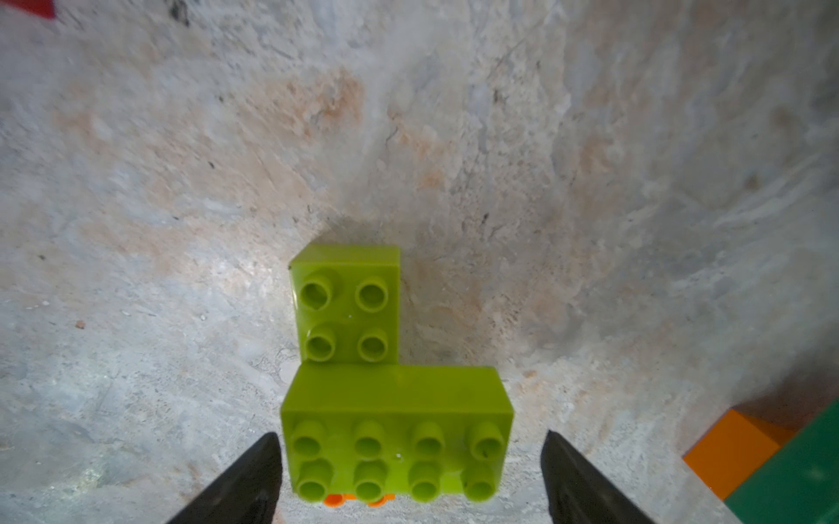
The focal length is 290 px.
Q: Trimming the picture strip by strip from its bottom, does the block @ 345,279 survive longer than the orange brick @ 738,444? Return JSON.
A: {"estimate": "yes"}
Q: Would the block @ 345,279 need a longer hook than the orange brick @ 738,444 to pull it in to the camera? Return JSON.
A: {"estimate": "no"}
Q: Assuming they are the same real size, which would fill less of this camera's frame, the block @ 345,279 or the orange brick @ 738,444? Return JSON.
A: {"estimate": "the orange brick"}
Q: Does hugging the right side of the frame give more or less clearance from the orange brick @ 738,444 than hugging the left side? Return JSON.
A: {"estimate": "less"}
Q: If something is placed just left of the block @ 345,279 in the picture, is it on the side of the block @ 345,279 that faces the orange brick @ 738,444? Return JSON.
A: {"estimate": "no"}
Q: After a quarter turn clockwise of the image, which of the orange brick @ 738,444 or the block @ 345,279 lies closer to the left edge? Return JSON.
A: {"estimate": "the orange brick"}
